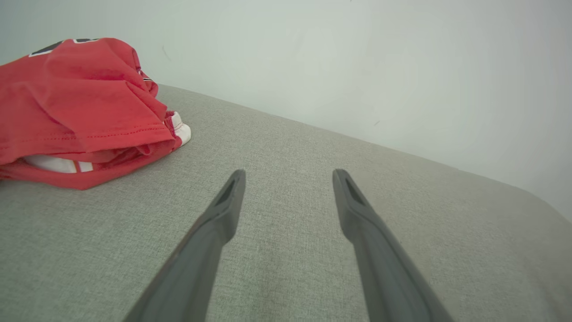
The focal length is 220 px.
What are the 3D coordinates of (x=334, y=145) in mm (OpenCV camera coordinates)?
(85, -46, 386)

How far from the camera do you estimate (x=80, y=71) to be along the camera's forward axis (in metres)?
0.187

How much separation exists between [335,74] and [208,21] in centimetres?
32.8

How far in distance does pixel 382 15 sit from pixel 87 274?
62.9 cm

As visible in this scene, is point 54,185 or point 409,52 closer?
point 54,185

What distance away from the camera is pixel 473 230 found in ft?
0.974

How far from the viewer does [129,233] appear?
0.177 metres

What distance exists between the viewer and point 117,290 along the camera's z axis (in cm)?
14.9

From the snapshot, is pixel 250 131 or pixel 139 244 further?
pixel 250 131

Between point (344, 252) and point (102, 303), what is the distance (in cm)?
19.8

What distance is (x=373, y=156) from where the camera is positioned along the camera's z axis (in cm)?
39.8

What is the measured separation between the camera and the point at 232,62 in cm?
54.2

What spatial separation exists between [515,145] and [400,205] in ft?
1.985

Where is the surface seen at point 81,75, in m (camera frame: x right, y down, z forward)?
(-0.188, -0.087, 0.187)

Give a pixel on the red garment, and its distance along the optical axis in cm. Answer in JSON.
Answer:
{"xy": [76, 103], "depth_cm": 17.4}

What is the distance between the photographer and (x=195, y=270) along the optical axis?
0.206ft

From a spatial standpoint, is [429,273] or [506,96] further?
[506,96]

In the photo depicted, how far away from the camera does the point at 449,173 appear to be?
444 millimetres
